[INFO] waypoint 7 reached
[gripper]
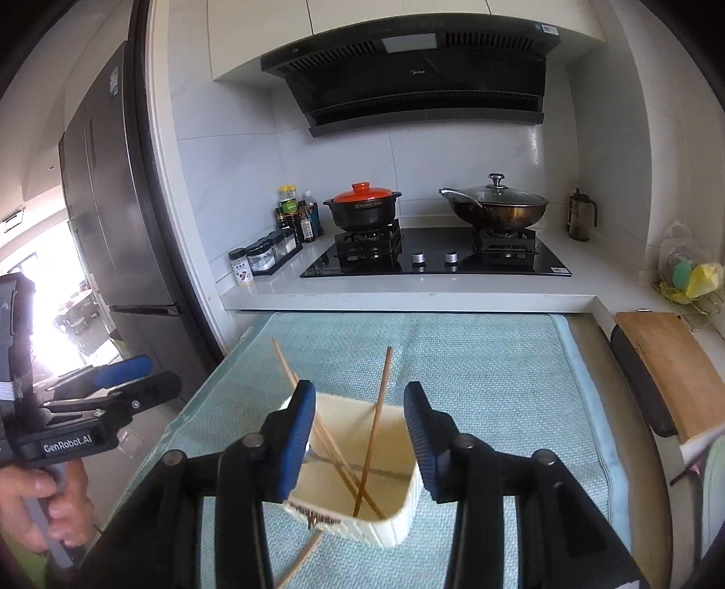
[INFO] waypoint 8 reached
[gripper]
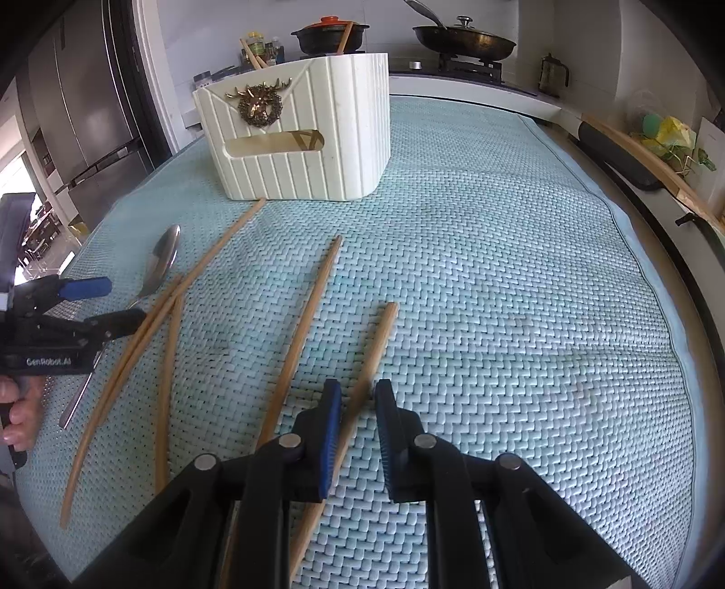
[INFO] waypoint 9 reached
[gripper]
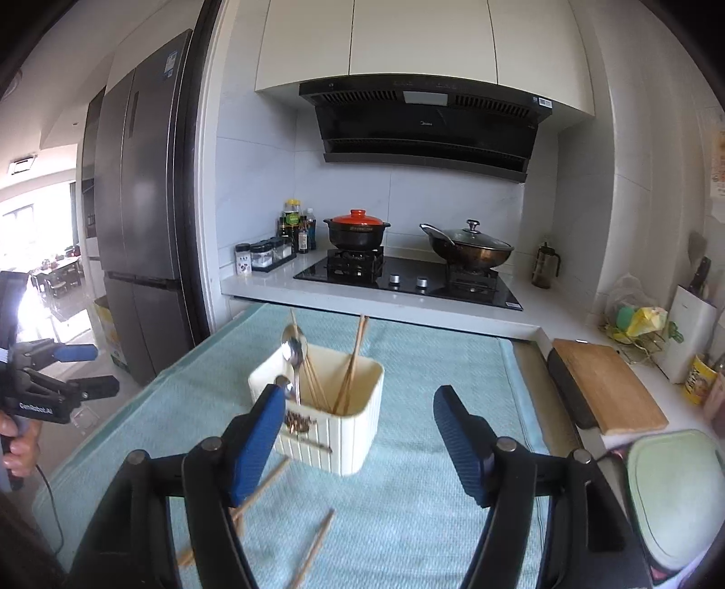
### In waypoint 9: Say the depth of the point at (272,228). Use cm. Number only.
115.5

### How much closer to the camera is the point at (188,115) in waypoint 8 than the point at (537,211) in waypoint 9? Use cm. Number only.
46.4

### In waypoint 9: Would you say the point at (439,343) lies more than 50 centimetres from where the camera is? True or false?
true

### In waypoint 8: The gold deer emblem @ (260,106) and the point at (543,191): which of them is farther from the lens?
point at (543,191)

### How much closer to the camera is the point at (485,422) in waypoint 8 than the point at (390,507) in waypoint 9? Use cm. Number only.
18.3

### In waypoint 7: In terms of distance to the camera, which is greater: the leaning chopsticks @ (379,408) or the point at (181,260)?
point at (181,260)

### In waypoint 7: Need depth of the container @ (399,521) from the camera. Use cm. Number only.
18.8

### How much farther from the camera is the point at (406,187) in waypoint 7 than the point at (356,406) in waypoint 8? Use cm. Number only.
89.4

